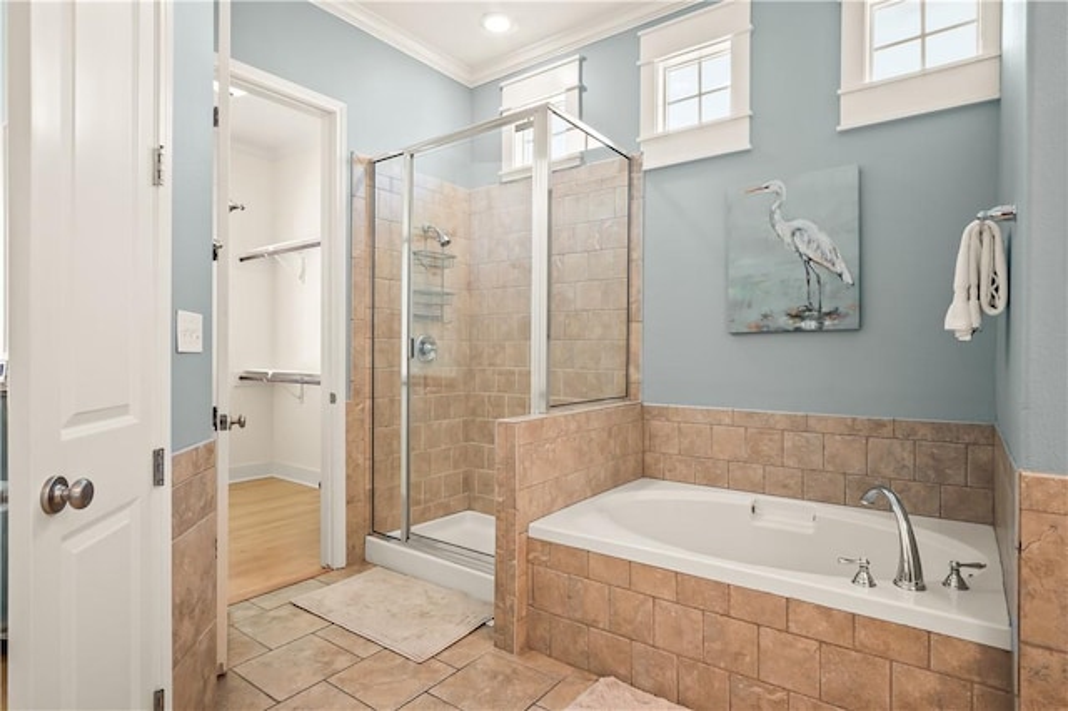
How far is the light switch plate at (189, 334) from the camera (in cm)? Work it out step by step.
Opposite edges: (189, 311), (188, 353)
True size ≈ 11.5 cm
Size in pixels = √((189 - 188)² + (353 - 311)²) = 42 px
Focal length ≈ 590 px
Distance = focal length × true size / size in pixels = 590 × 11.5 / 42 = 161.5 cm
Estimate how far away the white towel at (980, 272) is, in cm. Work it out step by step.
Opposite edges: (991, 219), (967, 341)
True size ≈ 36.2 cm
Size in pixels = √((991 - 967)² + (341 - 219)²) = 124 px
Distance = focal length × true size / size in pixels = 590 × 36.2 / 124 = 172.2 cm
